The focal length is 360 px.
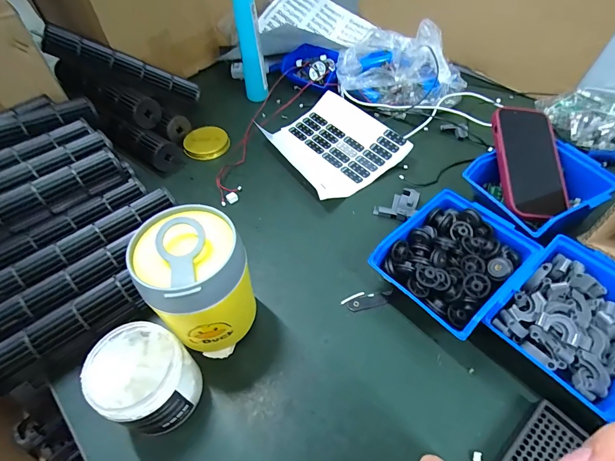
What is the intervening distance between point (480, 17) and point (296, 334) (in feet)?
2.734

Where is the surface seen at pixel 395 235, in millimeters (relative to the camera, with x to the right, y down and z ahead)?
(94, 5, 377)

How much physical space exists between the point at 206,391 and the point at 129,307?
121 millimetres

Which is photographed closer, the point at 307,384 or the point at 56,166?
the point at 307,384

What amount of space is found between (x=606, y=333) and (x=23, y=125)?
0.708 metres

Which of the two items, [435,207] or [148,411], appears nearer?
[148,411]

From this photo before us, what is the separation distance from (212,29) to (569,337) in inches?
30.08

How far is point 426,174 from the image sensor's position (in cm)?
52.6

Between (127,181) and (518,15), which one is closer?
(127,181)

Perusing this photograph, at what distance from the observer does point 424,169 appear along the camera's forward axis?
0.532 meters

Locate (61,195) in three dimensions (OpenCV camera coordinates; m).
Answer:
(-0.296, -0.043, 0.429)

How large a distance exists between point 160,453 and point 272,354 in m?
0.127

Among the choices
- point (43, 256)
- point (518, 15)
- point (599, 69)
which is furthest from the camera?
point (518, 15)

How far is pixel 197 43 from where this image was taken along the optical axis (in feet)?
2.299

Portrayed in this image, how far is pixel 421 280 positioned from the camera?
35.1cm

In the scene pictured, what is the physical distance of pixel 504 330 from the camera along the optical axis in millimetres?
335

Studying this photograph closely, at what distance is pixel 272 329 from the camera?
1.251 feet

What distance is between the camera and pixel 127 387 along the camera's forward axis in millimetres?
281

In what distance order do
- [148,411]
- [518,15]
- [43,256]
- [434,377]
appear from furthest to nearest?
[518,15] > [43,256] > [434,377] > [148,411]

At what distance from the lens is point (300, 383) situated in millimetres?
345

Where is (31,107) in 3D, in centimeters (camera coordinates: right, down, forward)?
(-40.3, -18.0, 52.0)

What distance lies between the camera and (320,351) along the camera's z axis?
36.2 cm

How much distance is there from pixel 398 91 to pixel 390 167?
0.566 feet
